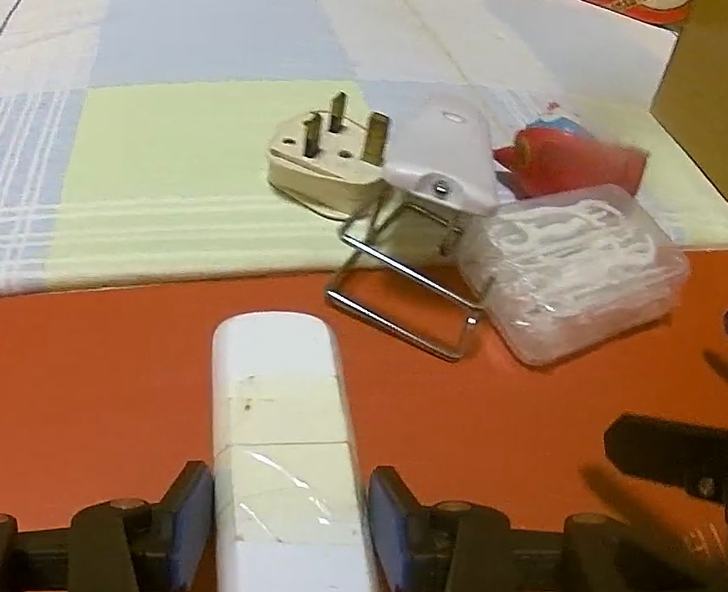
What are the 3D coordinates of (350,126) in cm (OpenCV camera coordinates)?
(-0.5, -7.4, 26.5)

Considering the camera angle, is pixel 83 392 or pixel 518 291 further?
pixel 518 291

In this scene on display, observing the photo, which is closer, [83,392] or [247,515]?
[247,515]

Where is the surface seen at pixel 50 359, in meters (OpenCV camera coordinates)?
(-0.101, 0.020, 0.184)

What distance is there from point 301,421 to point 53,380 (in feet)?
0.276

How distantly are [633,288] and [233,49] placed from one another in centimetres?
25.5

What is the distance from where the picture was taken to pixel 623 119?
0.369 m

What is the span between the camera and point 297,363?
175 millimetres

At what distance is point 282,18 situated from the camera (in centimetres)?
38.1

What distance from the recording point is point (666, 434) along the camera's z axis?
15.0 cm

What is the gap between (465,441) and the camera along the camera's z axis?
19.3 cm

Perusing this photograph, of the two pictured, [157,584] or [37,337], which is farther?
[37,337]

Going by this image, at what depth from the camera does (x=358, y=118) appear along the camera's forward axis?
12.09 inches

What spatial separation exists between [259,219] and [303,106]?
0.093 meters

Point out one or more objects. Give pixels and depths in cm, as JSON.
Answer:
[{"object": "white bar", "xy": [282, 431], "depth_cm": 15.6}]

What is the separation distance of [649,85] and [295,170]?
0.320 metres

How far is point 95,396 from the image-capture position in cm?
17.8

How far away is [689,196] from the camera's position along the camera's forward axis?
32.0 cm
